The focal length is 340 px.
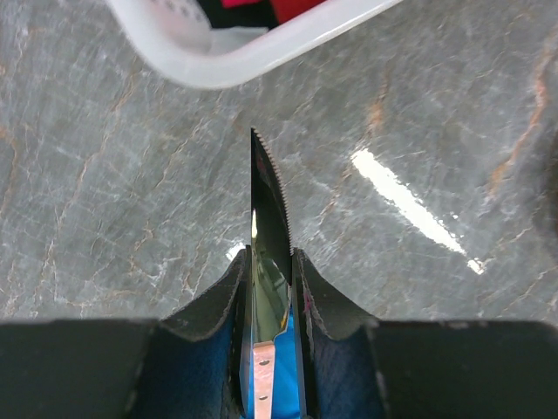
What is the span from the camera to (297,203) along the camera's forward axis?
0.259 meters

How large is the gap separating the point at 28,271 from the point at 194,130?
188 mm

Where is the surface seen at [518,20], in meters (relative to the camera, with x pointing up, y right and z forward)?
(0.127, 0.161, 0.226)

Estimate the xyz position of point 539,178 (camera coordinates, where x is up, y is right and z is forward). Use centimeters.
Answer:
(2.3, 19.0, 24.5)

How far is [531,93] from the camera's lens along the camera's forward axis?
234 millimetres

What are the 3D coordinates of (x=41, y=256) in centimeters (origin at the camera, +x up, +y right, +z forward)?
(-3.8, -19.7, 28.1)

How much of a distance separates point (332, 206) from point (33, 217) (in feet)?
0.791

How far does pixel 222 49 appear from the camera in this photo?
188 millimetres

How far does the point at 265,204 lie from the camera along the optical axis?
13.0 cm

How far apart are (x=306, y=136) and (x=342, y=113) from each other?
0.030m

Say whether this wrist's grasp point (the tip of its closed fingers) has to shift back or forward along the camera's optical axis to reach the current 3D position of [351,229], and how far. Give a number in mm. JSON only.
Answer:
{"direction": "forward", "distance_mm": 112}

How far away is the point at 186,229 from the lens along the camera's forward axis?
10.58 inches

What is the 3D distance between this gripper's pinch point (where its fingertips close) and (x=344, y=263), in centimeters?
13.1

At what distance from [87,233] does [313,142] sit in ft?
0.637

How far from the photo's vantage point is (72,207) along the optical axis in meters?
0.271

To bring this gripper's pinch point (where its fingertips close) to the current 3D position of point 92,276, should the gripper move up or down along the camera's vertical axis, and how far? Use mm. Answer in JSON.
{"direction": "down", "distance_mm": 34}

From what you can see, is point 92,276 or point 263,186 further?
point 92,276

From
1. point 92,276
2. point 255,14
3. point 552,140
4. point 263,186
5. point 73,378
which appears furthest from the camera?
point 92,276

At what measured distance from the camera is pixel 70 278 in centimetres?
28.3

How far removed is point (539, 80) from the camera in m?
0.232

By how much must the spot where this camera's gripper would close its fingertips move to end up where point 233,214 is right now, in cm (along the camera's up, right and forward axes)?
(1.8, -3.2, 11.5)

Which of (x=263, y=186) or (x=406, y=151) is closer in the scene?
(x=263, y=186)

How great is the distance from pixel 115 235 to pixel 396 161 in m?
0.226

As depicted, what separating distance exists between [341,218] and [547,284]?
0.167m

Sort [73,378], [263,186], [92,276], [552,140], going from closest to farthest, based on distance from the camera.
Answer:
[73,378]
[263,186]
[552,140]
[92,276]

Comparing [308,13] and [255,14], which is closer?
[308,13]

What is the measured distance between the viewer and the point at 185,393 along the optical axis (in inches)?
1.67
